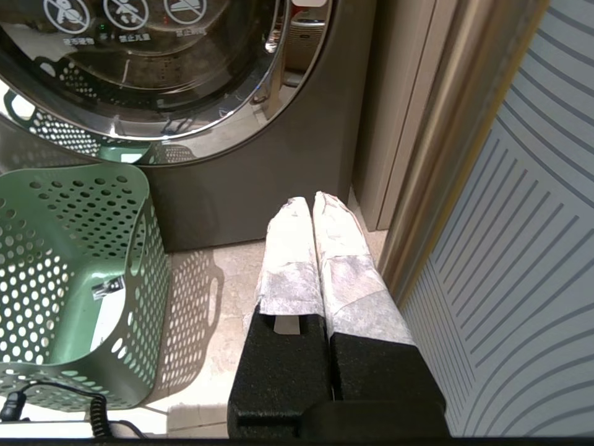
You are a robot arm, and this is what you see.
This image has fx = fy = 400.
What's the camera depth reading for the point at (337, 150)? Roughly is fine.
30 inches.
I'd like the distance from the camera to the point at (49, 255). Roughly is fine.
31 inches.
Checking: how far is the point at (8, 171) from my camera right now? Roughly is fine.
27 inches.
